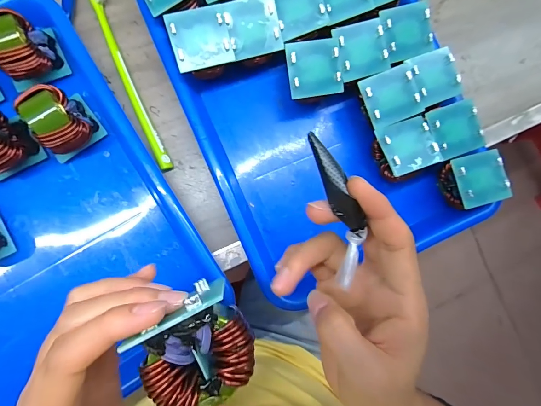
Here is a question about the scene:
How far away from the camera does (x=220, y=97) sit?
0.298 meters

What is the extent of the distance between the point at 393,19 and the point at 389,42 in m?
0.020

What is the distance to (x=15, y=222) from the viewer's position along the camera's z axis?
27.0 cm

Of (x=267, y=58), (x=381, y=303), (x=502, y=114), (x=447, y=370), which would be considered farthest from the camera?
(x=447, y=370)

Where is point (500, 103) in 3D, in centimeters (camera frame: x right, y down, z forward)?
(25.8, -11.2, 34.5)

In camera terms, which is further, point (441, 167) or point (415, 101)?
point (441, 167)

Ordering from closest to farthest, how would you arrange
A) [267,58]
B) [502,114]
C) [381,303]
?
[381,303], [267,58], [502,114]

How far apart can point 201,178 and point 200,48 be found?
111 mm

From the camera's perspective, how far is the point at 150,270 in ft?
0.601

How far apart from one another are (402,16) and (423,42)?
0.101 feet

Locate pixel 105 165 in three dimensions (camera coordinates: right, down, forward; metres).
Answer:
(-0.148, -0.034, 0.282)

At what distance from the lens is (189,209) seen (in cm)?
29.1

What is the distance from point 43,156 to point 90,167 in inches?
1.49

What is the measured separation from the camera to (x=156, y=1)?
0.254 m

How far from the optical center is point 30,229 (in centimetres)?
27.2

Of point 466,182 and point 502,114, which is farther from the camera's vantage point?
point 502,114

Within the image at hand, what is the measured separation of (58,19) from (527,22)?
1.612ft

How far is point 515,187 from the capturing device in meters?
1.365

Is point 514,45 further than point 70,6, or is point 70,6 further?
point 514,45

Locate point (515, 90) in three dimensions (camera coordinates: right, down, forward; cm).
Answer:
(27.7, -12.7, 34.7)

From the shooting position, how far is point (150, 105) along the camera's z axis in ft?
0.964

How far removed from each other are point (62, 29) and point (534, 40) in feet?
1.628

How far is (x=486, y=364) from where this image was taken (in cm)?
125.9
